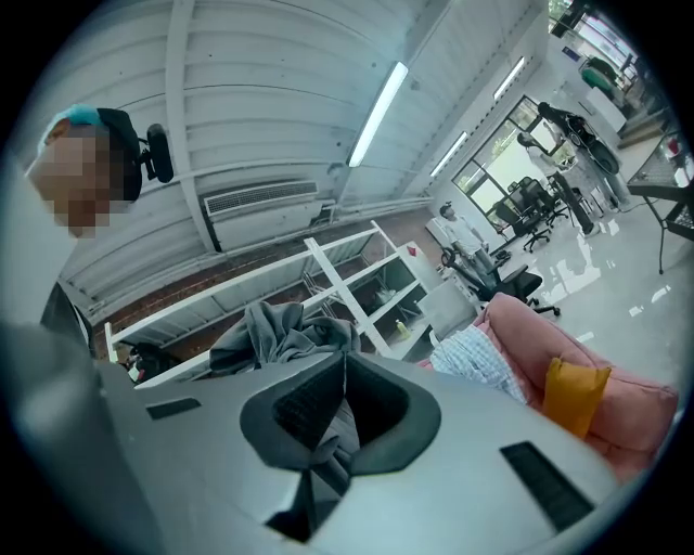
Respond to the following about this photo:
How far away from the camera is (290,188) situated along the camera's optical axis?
1.750 m

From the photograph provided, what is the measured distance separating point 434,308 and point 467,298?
37.0 centimetres

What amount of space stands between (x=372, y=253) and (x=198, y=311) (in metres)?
2.592

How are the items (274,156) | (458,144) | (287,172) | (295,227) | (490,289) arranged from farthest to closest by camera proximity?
(458,144)
(295,227)
(287,172)
(274,156)
(490,289)

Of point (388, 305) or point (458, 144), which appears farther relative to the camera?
point (458, 144)

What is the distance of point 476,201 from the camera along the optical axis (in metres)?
4.107

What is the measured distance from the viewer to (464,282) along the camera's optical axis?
1.520m

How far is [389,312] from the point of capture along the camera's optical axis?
2.377 m

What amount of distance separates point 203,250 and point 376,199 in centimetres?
361.2

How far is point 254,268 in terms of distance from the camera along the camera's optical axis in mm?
1975

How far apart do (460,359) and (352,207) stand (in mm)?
2625

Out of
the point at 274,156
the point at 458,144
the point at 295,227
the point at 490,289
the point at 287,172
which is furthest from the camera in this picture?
the point at 458,144

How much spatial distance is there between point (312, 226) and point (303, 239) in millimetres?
259

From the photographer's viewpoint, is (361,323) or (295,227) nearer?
(361,323)

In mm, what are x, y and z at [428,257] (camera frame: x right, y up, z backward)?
(1920, 407, -3605)

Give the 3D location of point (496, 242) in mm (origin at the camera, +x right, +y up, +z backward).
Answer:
(4514, 986, -3909)

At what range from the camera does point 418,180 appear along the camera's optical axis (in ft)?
12.969

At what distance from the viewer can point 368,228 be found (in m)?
3.254

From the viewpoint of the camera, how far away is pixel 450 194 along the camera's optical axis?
4496mm

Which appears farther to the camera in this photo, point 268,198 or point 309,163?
point 309,163

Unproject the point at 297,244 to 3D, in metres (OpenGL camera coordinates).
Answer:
(-0.750, 0.461, -2.409)

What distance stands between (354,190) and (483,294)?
2693 millimetres

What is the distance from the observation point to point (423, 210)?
496.1 cm
